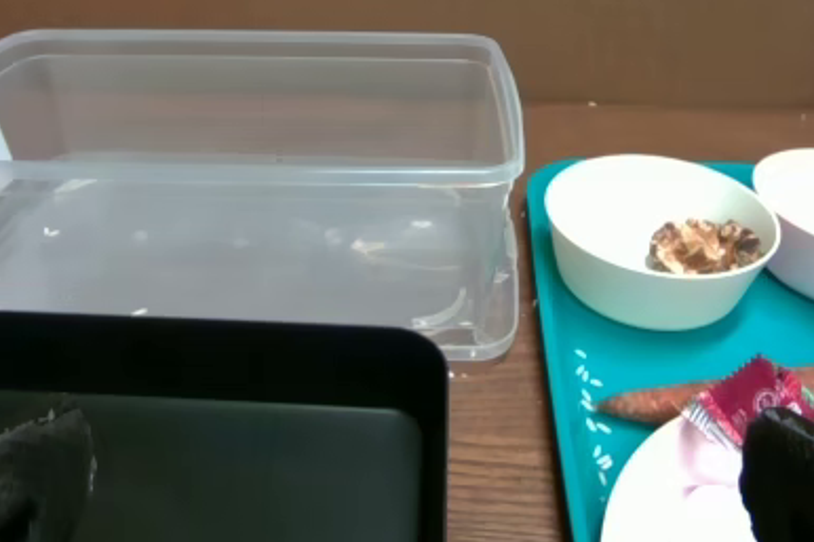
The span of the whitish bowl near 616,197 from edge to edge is 11.5 cm.
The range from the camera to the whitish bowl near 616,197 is 40.7 cm.
